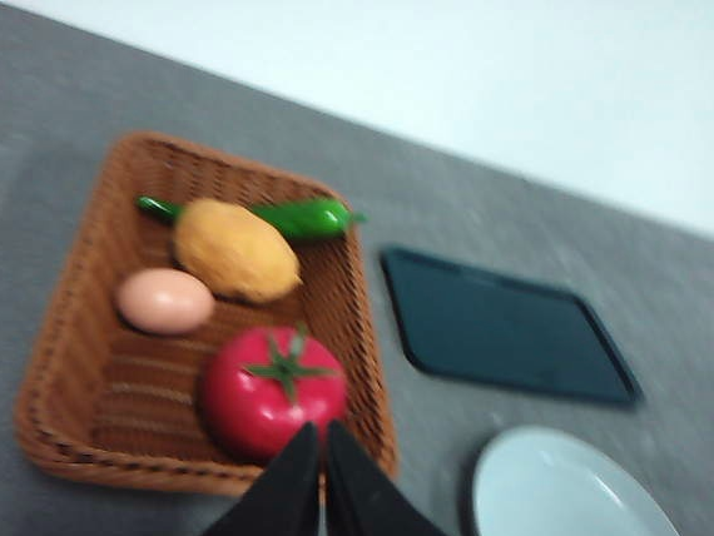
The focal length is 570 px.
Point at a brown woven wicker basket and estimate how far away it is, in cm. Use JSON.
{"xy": [56, 420], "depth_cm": 27.0}
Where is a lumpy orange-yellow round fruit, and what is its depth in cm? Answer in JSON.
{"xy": [236, 248], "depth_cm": 38.8}
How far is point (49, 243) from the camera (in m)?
0.41
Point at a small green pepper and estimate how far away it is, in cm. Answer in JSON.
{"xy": [303, 219], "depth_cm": 44.8}
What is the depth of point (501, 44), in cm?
72.5
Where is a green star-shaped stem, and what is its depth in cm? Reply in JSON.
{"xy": [281, 371], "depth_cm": 31.0}
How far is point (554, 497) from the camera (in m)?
0.43
